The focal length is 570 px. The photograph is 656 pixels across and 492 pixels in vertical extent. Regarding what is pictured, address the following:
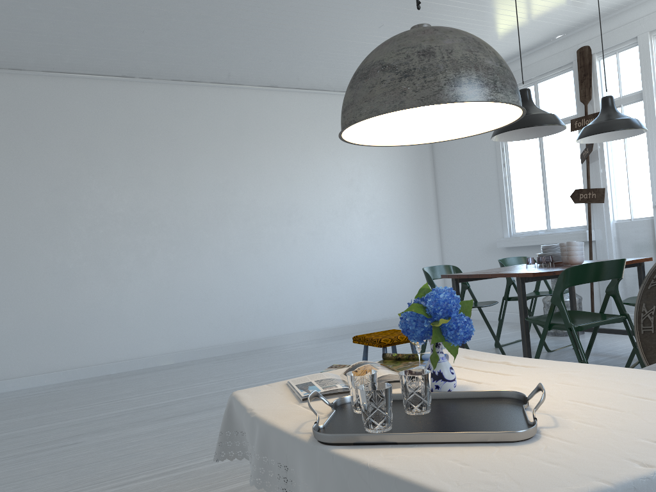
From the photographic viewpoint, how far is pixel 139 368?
7.08 meters

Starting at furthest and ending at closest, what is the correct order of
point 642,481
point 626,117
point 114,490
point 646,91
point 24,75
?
point 24,75, point 646,91, point 626,117, point 114,490, point 642,481

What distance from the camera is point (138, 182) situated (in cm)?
720

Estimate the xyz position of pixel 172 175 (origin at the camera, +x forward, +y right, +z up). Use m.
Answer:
(7.41, -2.03, 1.05)

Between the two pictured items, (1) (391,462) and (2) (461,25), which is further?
(2) (461,25)

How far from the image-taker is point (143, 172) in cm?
723

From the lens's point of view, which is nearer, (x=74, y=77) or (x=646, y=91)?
(x=646, y=91)

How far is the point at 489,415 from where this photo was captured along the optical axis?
1.57 meters

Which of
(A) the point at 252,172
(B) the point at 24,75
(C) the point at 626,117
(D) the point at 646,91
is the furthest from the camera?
(A) the point at 252,172

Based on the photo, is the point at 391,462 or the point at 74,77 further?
the point at 74,77

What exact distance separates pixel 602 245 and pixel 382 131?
5663mm

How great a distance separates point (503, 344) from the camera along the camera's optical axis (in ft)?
21.2

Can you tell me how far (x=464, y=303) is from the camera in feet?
6.08

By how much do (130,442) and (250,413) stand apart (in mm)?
2579

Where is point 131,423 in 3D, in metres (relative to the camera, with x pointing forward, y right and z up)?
(4.55, -1.58, -1.34)

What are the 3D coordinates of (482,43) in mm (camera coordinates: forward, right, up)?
(1683, 457, 631)

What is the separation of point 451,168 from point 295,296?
329cm

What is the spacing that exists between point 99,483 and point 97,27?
4.42 metres

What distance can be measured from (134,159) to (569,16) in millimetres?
5472

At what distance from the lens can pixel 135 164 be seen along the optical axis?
283 inches

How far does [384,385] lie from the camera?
1565 millimetres

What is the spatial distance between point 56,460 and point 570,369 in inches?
132

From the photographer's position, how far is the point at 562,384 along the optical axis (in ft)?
6.05
